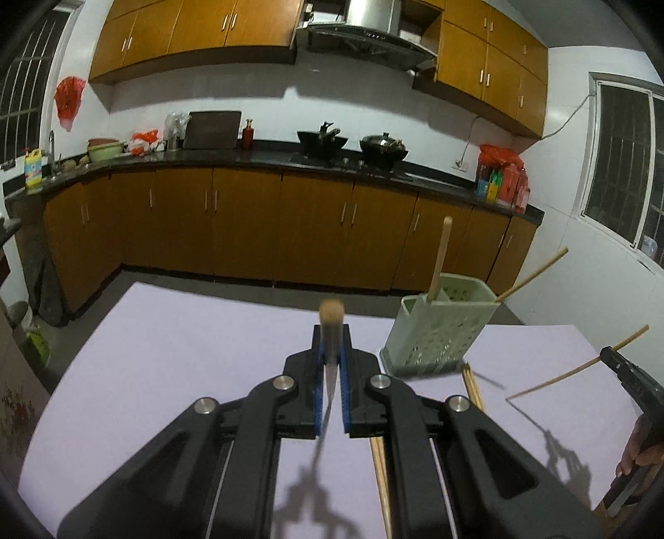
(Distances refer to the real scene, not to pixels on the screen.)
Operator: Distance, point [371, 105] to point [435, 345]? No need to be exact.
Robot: ~185 centimeters.
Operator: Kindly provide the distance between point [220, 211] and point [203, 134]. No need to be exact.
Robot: ~75 centimeters.
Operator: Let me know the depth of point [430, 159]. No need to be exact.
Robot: ~183 centimeters.
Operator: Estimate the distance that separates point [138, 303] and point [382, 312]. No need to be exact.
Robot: ~140 centimeters.
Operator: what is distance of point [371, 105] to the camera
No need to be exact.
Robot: ~159 centimeters.
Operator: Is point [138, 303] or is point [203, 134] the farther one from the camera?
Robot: Point [203, 134].
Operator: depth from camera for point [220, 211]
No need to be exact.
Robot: ~131 centimeters.
